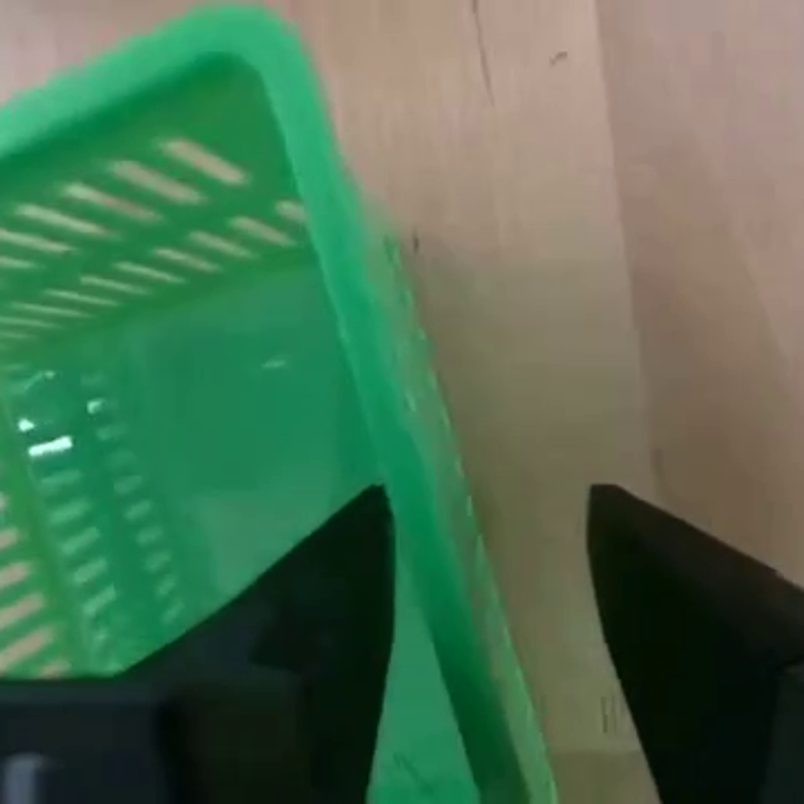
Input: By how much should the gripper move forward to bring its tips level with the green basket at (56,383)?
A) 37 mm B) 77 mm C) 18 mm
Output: A
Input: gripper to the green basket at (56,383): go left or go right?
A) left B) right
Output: A
